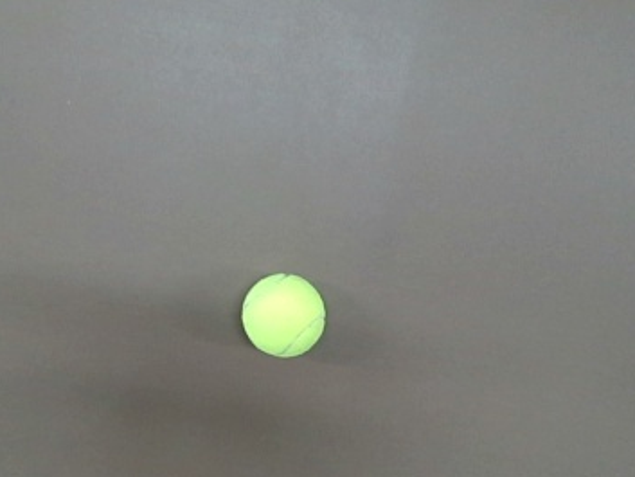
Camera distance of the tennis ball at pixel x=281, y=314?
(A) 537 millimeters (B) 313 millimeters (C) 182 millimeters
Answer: A
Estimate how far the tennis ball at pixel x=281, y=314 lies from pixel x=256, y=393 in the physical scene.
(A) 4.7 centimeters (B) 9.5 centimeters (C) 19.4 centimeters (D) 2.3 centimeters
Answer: B
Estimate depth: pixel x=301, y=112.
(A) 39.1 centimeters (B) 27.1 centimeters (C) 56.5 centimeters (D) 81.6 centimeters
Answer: C
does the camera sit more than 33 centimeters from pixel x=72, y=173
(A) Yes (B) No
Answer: A
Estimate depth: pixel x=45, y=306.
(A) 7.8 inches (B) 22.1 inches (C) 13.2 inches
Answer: B
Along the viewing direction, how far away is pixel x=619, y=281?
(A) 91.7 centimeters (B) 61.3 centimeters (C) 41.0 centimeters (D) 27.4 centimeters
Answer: B
